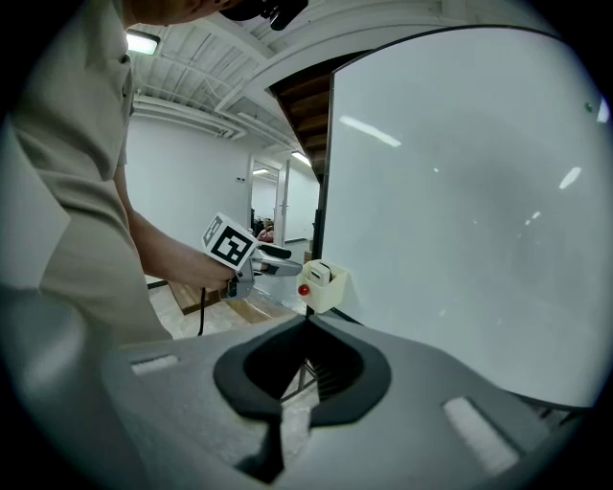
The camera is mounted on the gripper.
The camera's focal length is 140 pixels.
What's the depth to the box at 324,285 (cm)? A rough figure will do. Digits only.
35
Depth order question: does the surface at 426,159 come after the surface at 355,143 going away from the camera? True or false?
False
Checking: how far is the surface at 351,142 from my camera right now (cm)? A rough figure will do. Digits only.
36
